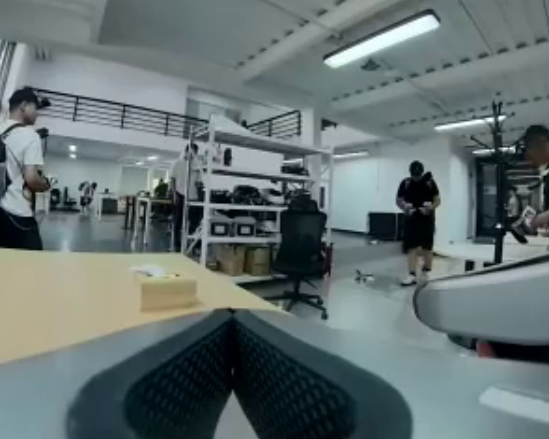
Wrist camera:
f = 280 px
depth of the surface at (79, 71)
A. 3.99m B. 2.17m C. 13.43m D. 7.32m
A. 3.99m
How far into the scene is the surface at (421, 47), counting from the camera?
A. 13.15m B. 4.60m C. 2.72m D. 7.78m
C. 2.72m
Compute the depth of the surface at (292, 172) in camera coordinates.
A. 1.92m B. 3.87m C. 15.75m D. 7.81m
B. 3.87m
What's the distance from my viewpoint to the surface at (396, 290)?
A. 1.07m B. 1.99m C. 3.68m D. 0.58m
C. 3.68m
